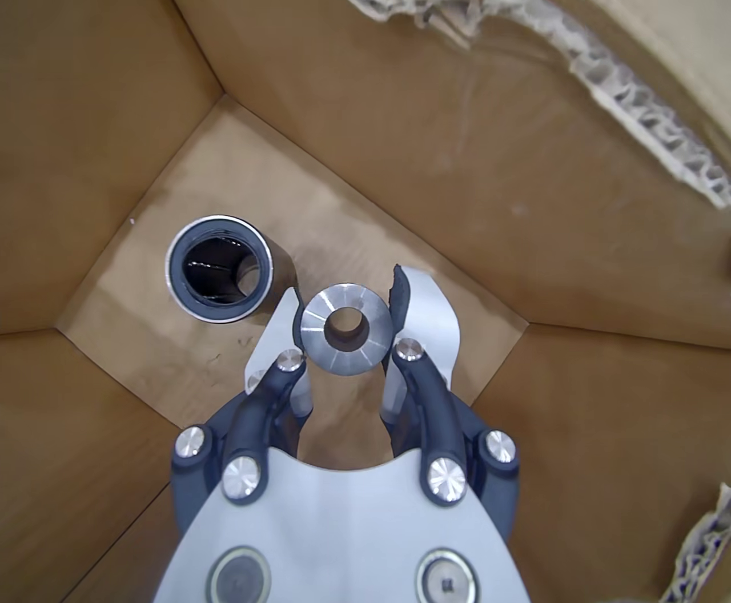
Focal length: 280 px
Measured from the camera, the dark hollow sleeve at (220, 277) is 15.8 cm away.
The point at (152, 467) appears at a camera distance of 15.1 cm.
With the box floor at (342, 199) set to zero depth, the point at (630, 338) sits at -7.4 cm.
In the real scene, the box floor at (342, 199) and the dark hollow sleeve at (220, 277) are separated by 9.8 cm, point to point.
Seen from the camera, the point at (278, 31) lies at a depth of 10.0 cm.
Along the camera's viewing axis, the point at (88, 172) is 14.4 cm out.
